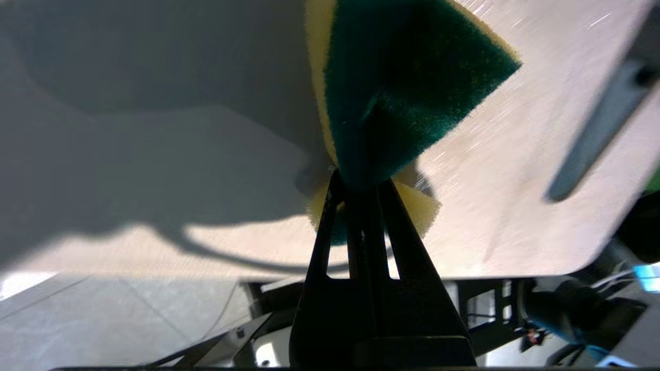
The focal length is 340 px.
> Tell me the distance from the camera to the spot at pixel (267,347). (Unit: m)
0.350
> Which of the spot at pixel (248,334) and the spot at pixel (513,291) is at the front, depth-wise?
spot at pixel (248,334)
